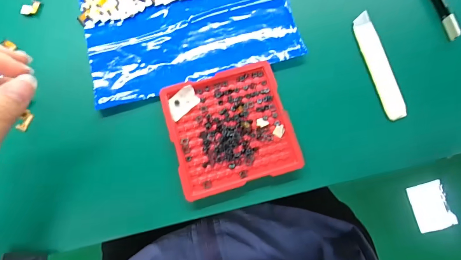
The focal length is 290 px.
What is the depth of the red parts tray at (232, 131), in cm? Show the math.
Opposite edges: (174, 146), (287, 113)
Actual span ≈ 10.2 cm
Span in the image = √((287 − 174)² + (146 − 113)²) = 118 px
Distance = focal length × actual span ÷ span in the image = 290 × 10.2 ÷ 118 = 25.1 cm
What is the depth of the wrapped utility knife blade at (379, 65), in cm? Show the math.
Opposite edges: (358, 15), (399, 119)
Actual span ≈ 10.0 cm
Span in the image = √((399 − 358)² + (119 − 15)²) = 112 px
Distance = focal length × actual span ÷ span in the image = 290 × 10.0 ÷ 112 = 25.9 cm
